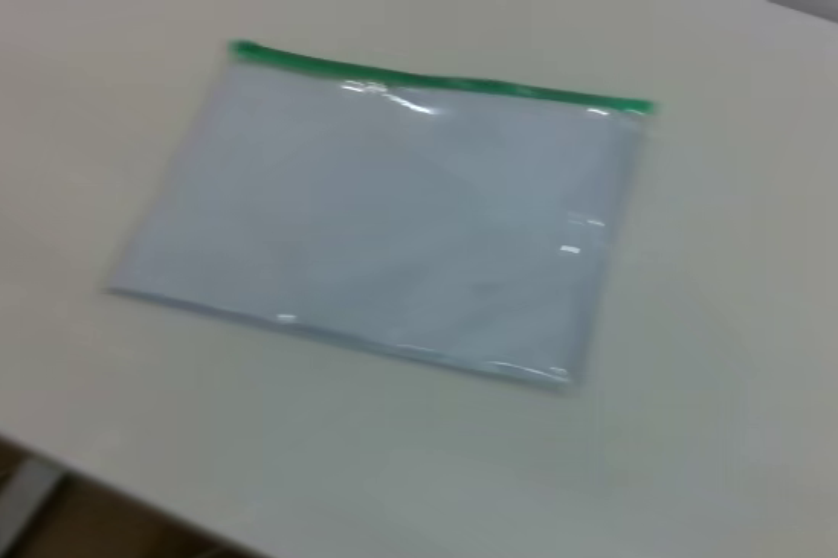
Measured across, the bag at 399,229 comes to 30 centimetres.
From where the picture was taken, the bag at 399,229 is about 62 centimetres away.
